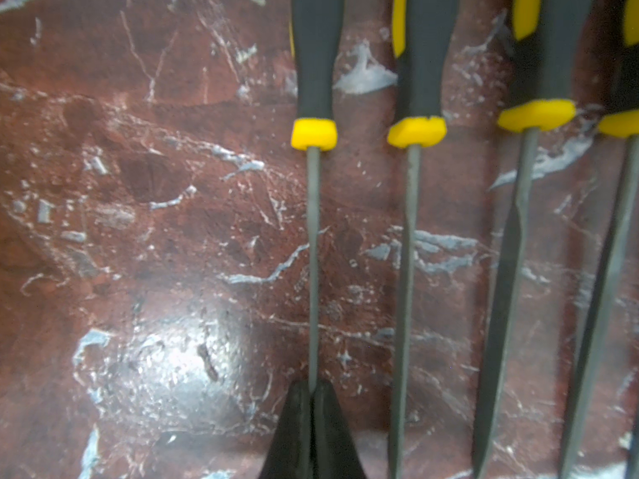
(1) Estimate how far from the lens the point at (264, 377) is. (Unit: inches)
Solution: 3.9
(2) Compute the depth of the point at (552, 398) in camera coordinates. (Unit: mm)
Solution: 103
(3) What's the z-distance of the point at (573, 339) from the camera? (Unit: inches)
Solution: 3.9
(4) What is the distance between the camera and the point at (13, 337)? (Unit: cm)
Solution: 9.3
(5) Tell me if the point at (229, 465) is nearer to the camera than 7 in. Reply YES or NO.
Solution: YES.
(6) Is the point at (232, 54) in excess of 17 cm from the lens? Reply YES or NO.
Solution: NO.
